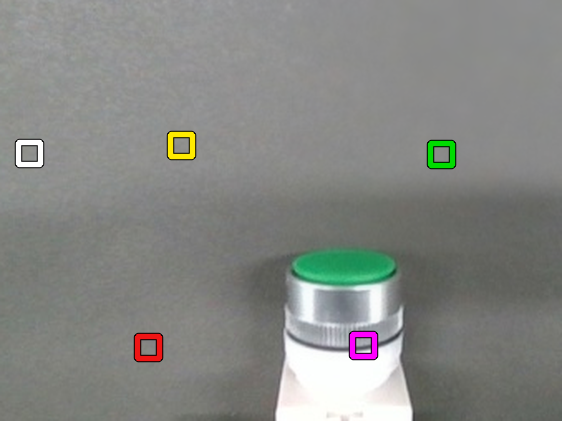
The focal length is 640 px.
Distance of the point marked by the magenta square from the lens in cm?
14.0 cm.
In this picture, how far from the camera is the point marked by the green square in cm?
15.9 cm.
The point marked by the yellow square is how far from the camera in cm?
16.3 cm.
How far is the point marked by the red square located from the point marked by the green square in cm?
9.2 cm.
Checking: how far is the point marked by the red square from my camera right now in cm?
17.6 cm.
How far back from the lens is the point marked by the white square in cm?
16.7 cm.
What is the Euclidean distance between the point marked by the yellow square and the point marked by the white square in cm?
3.7 cm.
